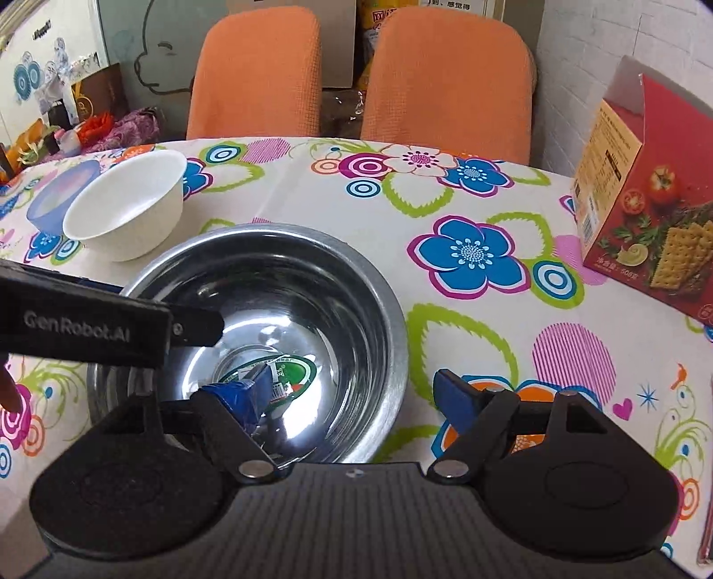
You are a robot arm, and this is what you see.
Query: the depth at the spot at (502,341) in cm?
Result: 17.4
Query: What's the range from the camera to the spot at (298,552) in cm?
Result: 3.6
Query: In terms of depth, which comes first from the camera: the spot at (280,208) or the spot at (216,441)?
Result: spot at (216,441)
